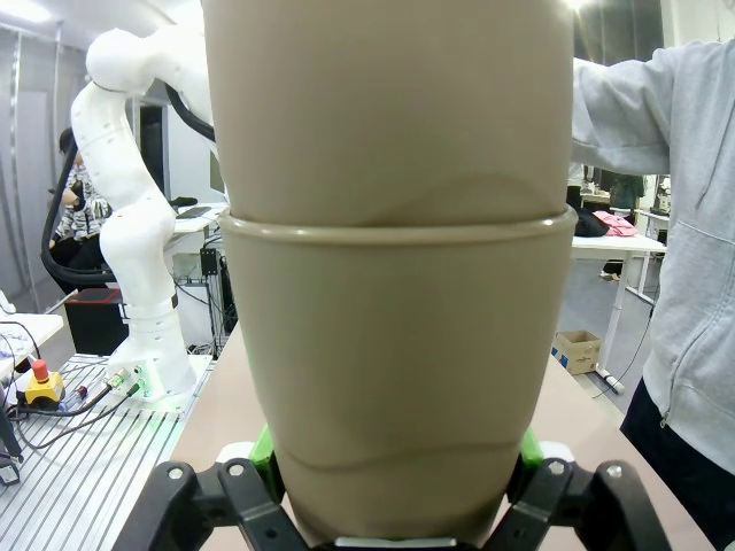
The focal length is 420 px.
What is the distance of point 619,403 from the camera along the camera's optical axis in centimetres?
200.3

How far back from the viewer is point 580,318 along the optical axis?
10.305 ft

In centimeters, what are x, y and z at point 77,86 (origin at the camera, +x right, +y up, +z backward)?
(-304.7, 218.1, -321.0)

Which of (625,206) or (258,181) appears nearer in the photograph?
(258,181)

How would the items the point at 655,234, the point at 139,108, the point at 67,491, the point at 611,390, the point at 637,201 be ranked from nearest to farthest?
the point at 67,491 < the point at 611,390 < the point at 655,234 < the point at 637,201 < the point at 139,108

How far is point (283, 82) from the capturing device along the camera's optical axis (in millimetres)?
57

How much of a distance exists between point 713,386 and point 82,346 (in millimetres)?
2628

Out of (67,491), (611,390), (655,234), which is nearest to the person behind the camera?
(67,491)

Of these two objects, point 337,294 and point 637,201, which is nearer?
point 337,294

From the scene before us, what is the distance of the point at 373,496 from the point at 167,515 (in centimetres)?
4.7

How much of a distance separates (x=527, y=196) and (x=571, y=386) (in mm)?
642

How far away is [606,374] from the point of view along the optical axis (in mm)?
2235

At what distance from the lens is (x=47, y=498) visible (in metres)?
0.475

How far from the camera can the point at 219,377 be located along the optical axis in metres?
0.635

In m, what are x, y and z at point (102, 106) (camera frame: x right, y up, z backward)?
(-0.457, 0.325, -0.563)

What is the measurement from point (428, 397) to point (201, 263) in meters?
2.544

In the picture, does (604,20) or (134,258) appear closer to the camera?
(134,258)

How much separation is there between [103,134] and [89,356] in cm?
61.8

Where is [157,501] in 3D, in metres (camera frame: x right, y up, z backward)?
(-0.047, -0.046, -0.076)

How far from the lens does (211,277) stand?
7.896 ft

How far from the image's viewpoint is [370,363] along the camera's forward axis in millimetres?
72

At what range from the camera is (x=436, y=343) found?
7.0 cm

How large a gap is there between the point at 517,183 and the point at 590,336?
8.631 ft
